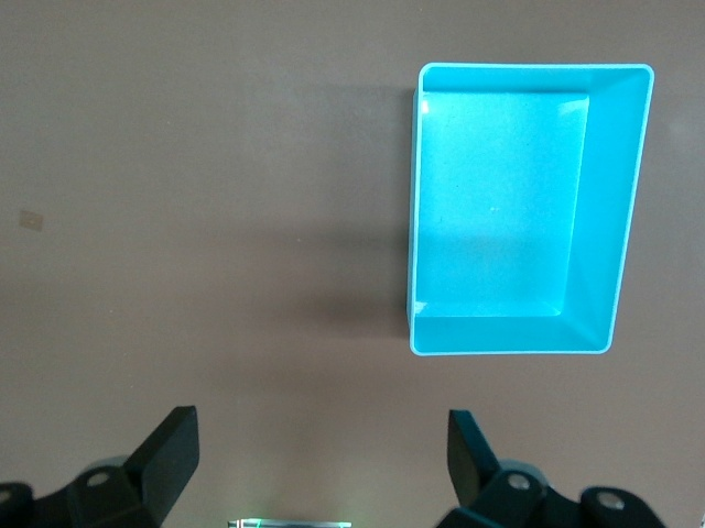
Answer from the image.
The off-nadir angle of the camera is 13 degrees.
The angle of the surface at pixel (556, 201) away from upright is 89 degrees.
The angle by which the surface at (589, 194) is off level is 83 degrees.
